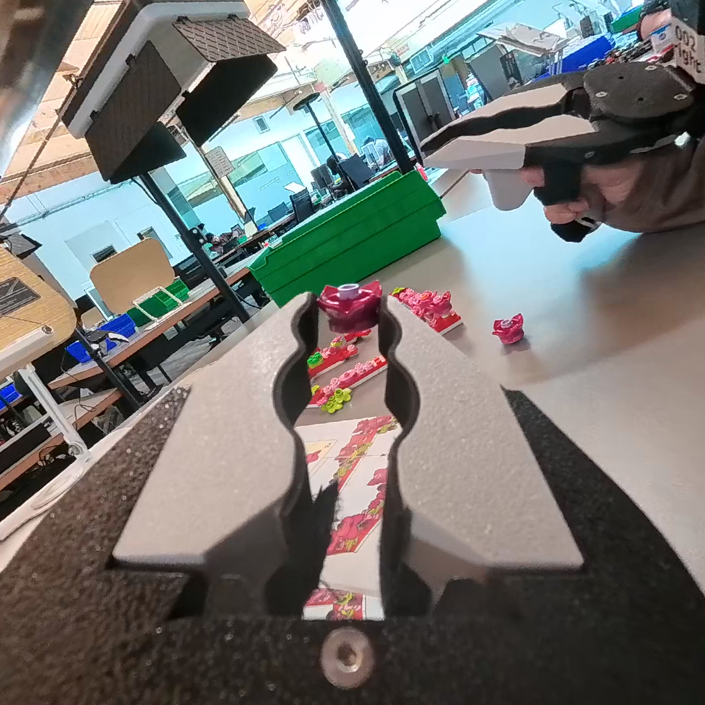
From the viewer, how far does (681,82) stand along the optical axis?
27.7cm

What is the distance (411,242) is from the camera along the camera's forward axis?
0.659 metres

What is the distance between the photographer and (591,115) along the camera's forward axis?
11.19 inches

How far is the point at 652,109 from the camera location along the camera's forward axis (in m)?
0.267

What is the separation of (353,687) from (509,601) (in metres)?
0.024

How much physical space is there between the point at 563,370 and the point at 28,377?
590 mm

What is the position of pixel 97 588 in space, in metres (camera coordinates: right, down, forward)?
(-0.034, 0.031, 0.059)

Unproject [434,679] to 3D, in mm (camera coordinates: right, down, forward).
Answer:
(9, 35, 49)

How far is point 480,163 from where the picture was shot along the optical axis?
0.965ft

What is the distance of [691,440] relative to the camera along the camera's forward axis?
0.584ft

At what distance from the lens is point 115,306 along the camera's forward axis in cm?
191.8

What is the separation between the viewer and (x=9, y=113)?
11.173 feet

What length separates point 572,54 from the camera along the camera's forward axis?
6.921ft

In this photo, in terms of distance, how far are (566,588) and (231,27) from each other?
0.739m

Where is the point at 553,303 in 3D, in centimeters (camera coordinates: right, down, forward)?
(14.2, -3.5, 32.3)

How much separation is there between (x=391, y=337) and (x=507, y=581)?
65 millimetres
